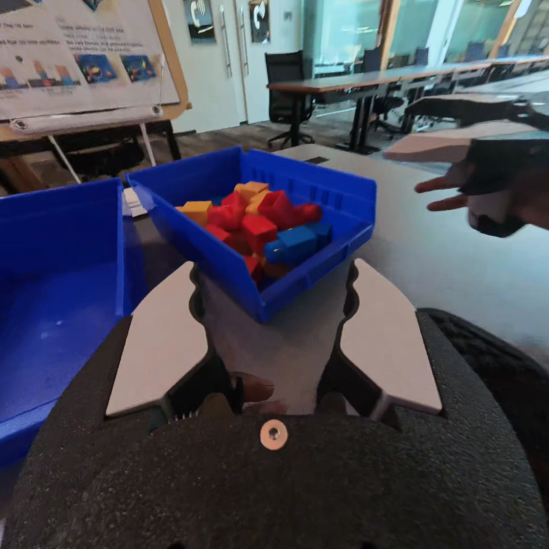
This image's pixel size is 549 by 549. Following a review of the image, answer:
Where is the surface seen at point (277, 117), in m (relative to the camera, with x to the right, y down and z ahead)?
(0.042, -2.014, 2.947)

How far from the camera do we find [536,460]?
145 millimetres

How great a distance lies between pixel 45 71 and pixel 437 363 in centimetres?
56.4

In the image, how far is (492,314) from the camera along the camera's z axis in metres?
0.252

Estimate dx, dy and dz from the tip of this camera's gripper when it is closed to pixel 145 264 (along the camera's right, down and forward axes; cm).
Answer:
(-19.1, -0.7, 19.6)

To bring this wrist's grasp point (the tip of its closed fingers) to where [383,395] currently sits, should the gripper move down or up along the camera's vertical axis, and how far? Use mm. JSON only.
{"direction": "down", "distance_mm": 41}

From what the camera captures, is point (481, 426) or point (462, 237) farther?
point (462, 237)

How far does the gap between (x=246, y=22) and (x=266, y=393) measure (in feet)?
18.580

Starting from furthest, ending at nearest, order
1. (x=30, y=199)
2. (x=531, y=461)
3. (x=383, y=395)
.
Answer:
(x=30, y=199) → (x=531, y=461) → (x=383, y=395)

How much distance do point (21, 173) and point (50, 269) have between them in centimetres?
246.6

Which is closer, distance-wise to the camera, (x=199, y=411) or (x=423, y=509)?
(x=423, y=509)

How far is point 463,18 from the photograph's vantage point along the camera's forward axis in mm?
4520

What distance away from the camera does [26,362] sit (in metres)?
0.228

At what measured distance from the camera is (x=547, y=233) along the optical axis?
36.1cm

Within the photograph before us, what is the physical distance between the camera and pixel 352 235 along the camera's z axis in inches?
11.17

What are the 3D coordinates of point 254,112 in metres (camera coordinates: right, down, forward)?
(-0.414, -3.279, 4.662)

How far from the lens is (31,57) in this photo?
323 millimetres

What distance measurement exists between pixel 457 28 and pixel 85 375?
7642 millimetres

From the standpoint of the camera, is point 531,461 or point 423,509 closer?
point 423,509

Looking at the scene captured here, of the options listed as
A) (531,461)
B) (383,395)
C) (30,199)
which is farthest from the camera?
(30,199)

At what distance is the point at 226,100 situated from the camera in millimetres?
4259

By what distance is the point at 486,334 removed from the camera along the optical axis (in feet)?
0.701

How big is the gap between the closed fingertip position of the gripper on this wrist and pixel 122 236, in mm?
154

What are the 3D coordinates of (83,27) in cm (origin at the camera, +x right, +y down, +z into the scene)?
(-28.3, -36.5, 34.1)

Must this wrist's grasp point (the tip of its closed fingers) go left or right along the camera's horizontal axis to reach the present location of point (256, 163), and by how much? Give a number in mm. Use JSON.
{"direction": "left", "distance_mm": 33}

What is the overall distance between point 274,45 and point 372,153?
3246 mm

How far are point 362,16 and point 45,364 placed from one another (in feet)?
21.809
